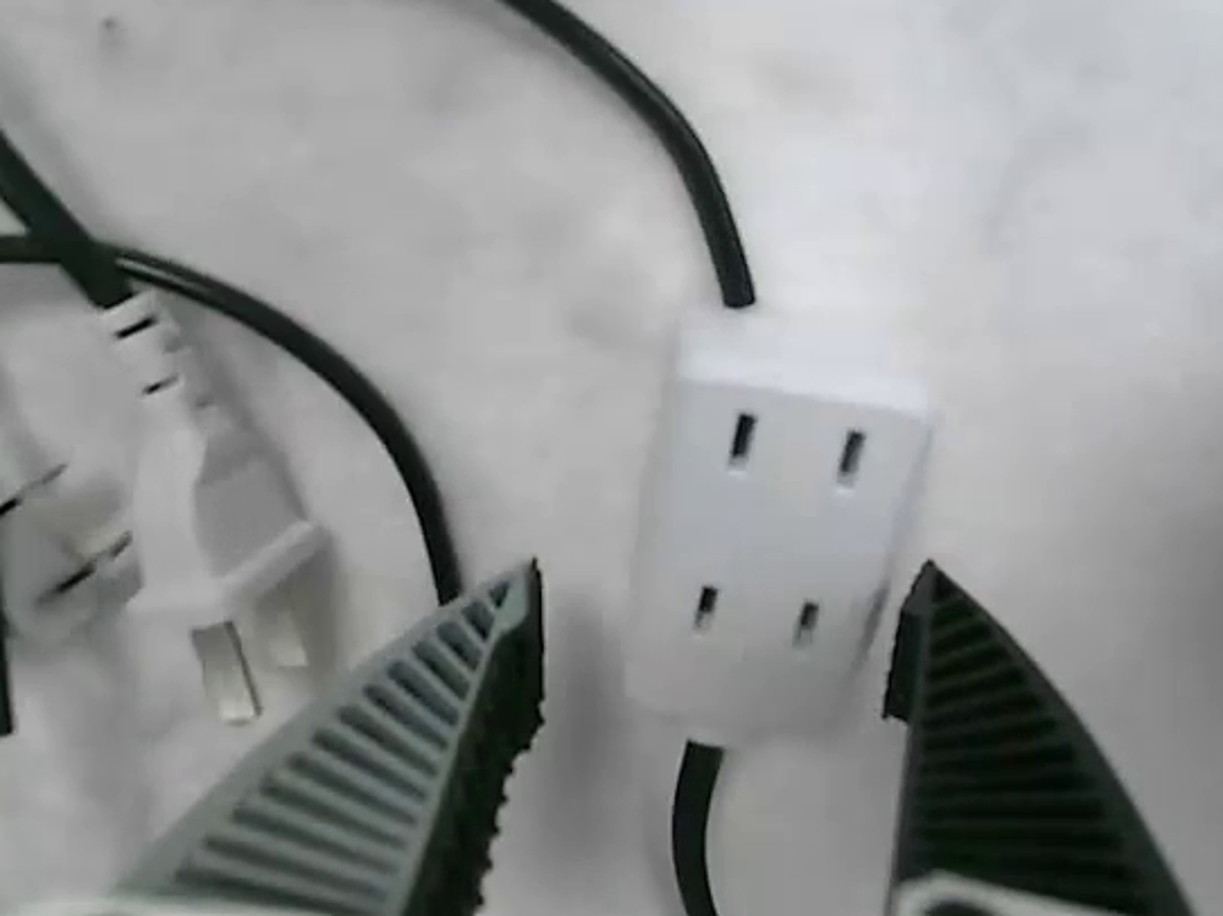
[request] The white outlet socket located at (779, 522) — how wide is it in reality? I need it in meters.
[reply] 0.033 meters
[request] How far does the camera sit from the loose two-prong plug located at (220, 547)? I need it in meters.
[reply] 0.129 meters
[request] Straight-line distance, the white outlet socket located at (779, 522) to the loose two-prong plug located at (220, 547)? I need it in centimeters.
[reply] 7.0 centimeters
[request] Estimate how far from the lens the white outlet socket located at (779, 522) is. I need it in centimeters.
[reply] 12.7 centimeters
